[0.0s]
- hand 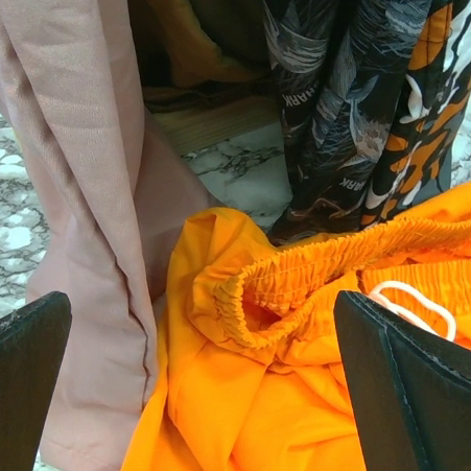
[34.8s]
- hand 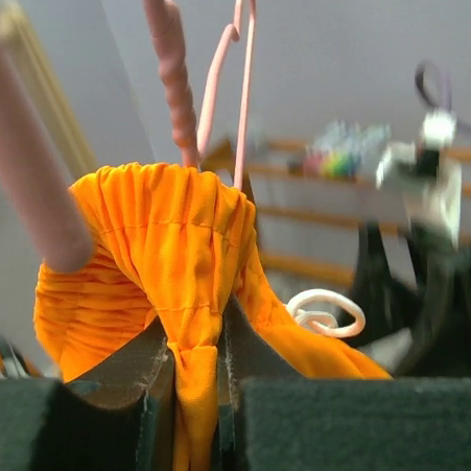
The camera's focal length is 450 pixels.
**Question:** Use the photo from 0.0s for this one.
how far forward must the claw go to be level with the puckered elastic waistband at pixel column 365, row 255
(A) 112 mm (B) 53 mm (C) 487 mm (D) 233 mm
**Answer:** A

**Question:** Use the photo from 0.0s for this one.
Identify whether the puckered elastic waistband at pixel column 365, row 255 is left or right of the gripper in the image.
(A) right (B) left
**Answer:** A

